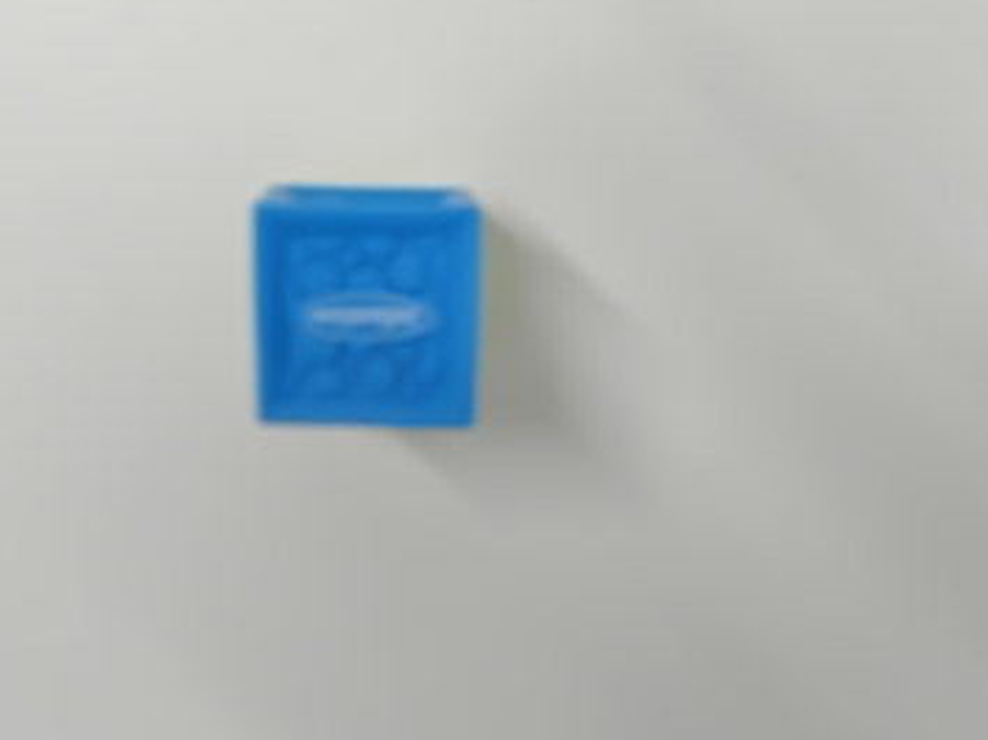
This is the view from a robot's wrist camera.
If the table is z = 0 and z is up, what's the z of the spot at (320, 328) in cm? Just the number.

10.1

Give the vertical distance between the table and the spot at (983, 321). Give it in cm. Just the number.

0.0

